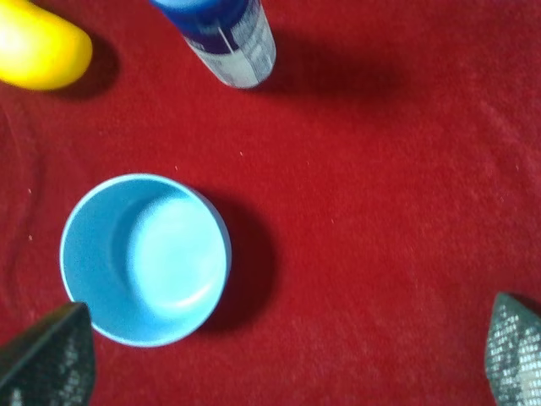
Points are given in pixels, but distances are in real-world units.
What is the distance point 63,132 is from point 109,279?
121 millimetres

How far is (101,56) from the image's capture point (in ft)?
1.305

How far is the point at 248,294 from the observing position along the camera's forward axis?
395mm

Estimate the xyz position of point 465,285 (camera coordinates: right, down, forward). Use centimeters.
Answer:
(14.5, 5.8, 37.9)

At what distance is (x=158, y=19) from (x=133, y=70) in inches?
1.68

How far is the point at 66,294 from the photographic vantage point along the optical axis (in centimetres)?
40.9

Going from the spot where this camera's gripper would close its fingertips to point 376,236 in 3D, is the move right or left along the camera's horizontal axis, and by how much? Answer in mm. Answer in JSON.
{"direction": "right", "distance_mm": 77}

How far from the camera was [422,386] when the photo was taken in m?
0.385

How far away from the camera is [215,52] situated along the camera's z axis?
286 mm

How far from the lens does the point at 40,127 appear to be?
404 mm

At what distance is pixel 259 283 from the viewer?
15.49 inches

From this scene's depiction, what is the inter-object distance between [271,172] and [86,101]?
155 millimetres

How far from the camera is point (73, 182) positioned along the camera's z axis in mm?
404

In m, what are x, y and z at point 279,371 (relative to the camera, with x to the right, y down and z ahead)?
(0.008, 0.128, 0.395)

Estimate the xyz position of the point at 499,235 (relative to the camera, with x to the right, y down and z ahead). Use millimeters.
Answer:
(168, 21, 375)

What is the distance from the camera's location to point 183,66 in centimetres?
39.2

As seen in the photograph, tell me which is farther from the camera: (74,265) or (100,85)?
(100,85)

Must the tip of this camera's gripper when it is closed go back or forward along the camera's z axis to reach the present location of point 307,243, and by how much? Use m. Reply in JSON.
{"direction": "forward", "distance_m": 0.269}

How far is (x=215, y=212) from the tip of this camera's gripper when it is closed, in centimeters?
25.1

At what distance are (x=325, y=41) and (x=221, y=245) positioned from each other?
0.173 meters

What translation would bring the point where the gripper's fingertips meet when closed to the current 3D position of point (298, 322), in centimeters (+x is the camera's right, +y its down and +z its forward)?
(1.9, 5.9, 27.2)

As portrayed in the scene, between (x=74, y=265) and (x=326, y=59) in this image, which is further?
(x=326, y=59)

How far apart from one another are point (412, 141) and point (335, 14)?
11.0 cm

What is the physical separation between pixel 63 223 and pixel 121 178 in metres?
0.098
